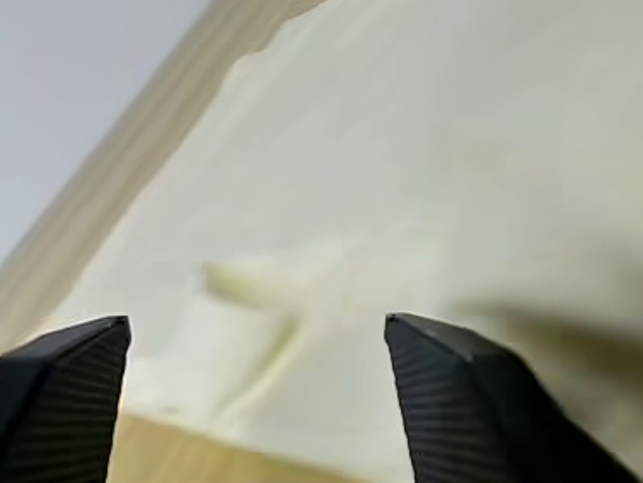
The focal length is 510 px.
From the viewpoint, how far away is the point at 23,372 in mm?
63

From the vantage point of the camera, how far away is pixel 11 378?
6.2 cm

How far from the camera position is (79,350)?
0.239 ft

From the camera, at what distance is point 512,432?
2.51 inches

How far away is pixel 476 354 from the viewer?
0.075 metres

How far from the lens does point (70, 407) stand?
0.226 feet

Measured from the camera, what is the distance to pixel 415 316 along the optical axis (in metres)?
0.098
